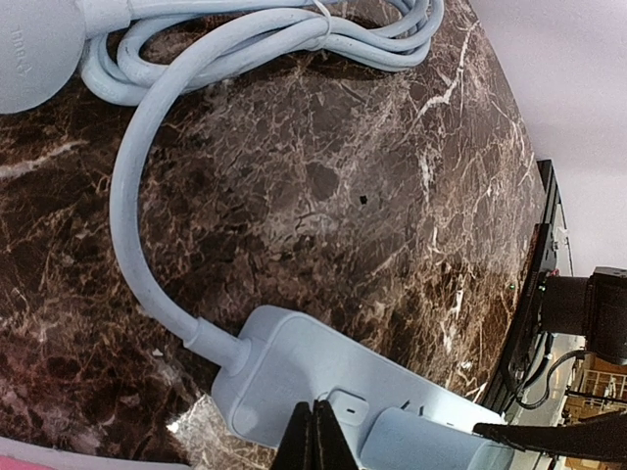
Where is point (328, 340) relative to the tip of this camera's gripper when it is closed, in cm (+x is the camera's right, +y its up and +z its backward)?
(0.5, 2.2, -0.8)

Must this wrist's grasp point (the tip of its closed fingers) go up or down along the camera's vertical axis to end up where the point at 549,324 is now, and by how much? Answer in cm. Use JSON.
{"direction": "down", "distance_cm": 3.9}

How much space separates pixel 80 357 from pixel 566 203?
23.92 inches

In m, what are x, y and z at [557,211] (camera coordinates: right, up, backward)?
(0.374, 0.037, -0.400)

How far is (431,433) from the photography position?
0.090 m

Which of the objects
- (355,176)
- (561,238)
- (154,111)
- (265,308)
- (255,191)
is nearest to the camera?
(154,111)

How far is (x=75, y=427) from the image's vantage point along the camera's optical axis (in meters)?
0.079

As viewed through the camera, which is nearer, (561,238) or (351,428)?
(351,428)

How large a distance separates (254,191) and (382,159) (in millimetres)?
73

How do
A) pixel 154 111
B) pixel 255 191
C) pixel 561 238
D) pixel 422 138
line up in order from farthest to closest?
pixel 561 238
pixel 422 138
pixel 255 191
pixel 154 111

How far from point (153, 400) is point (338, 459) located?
0.068 m

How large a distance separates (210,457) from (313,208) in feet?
0.355

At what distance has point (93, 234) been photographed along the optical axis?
0.286 ft

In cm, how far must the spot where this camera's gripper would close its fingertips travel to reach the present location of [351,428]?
2.0

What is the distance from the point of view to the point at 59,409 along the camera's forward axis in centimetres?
7.6

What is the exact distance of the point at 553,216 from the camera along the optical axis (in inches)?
15.10

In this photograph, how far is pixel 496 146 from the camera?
10.00 inches

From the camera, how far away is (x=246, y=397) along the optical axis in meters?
0.082

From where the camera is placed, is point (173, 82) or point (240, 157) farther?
point (240, 157)

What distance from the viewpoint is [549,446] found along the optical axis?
67 mm

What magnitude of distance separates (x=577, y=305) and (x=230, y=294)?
333mm

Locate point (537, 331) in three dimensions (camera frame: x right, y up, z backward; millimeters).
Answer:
(252, -103, -294)

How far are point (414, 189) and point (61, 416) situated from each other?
7.44 inches

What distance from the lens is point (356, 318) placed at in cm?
14.9

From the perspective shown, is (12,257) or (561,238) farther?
(561,238)

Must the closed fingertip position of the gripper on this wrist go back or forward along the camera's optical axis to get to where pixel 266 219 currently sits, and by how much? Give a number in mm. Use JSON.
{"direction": "forward", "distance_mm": 31}

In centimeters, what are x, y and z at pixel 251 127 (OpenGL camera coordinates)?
(-2.0, 4.0, -11.9)
